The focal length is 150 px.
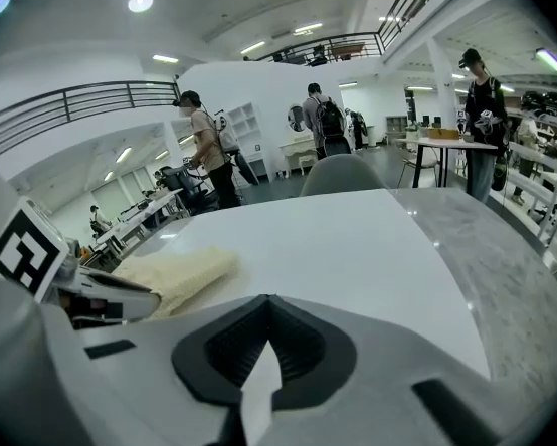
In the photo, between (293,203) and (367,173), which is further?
(367,173)

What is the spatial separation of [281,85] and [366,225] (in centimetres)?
389.2

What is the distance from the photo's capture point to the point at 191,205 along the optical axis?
2.59 m

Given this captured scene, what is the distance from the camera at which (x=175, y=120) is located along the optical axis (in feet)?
10.48

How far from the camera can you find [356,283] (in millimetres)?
203

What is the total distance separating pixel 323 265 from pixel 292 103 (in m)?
3.82

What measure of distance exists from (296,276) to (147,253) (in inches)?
22.01

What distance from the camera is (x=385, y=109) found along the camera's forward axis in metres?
3.89

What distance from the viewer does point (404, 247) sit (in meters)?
0.23

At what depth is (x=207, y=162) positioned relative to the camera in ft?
4.28

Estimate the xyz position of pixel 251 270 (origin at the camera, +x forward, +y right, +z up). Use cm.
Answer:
(28.0, -5.0, -9.1)

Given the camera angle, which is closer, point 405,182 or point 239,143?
point 405,182

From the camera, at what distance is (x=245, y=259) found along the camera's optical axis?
0.31m

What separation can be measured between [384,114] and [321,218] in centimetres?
627.6

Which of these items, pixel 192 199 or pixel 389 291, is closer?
pixel 389 291

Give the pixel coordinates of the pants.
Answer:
[181, 268]

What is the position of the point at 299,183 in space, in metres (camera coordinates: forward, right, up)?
(2.952, 0.412, 0.785)

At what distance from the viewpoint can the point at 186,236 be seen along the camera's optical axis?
48.8 cm
